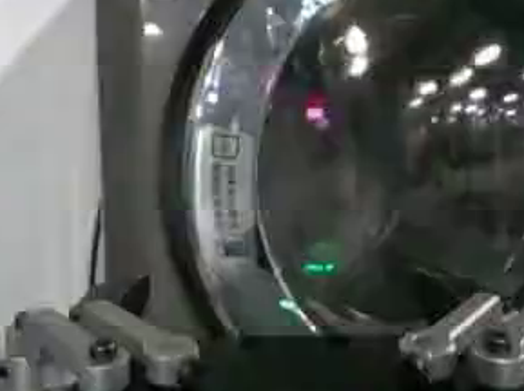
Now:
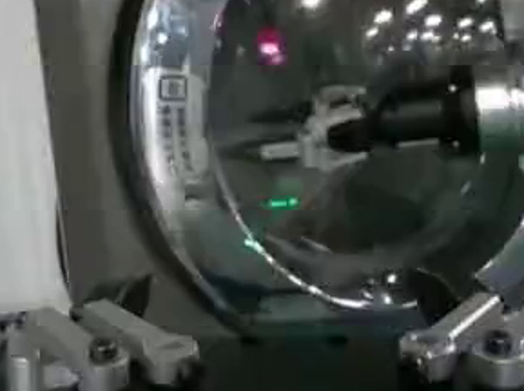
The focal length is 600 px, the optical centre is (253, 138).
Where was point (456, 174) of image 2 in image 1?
[499, 249]
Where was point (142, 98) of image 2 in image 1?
[194, 155]
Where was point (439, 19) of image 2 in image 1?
[484, 92]
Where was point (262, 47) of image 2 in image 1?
[309, 112]
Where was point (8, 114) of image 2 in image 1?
[53, 162]
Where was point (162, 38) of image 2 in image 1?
[216, 99]
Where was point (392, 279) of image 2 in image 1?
hidden
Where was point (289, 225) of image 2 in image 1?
[326, 289]
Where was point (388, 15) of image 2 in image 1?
[434, 87]
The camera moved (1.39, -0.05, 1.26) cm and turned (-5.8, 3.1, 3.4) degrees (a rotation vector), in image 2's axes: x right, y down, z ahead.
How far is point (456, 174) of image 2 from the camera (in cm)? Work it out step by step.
In image 1: (499, 249)
Lens distortion: small
With the camera's turn undone = (499, 249) rotated by (5.8, -3.1, -3.4) degrees = (463, 172)
Shift in x = 463 − 456 = 7 px, too small to triangulate
Estimated depth ≈ 66.0 cm
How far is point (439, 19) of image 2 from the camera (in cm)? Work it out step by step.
In image 1: (484, 92)
Lens distortion: small
With the camera's turn undone = (484, 92) rotated by (5.8, -3.1, -3.4) degrees = (445, 19)
Shift in x = 445 − 439 = 6 px, too small to triangulate
Estimated depth ≈ 65.8 cm
